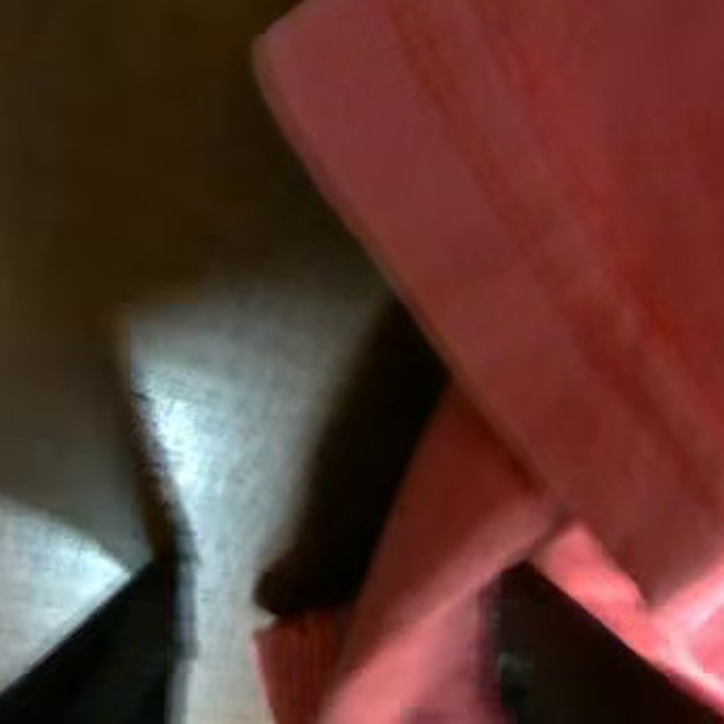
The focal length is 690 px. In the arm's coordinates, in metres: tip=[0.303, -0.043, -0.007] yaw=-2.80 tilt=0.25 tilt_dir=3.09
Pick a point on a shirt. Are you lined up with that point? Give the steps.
Shirt: pixel (670, 283)
Where the gripper would land: (321, 552)
Error right in the picture ≈ 0.037 m
Error up in the picture ≈ 0.046 m
Picture right, in the arm's axes = (cos(yaw), sin(yaw)) = (cos(-2.80), sin(-2.80)) = (-0.942, -0.335)
Picture up, in the arm's axes = (-sin(yaw), cos(yaw)) = (0.335, -0.942)
Move = error right * picture right + error up * picture up = 0.037 * (-0.942, -0.335) + 0.046 * (0.335, -0.942) = (-0.019, -0.056) m
Target = tip + move = (0.303, -0.043) + (-0.019, -0.056) = (0.284, -0.099) m
Length of the move = sqrt((-0.019)^2 + (-0.056)^2) = 0.059 m
Lined up (within 0.02 m)? 0.059 >= 0.02, so no
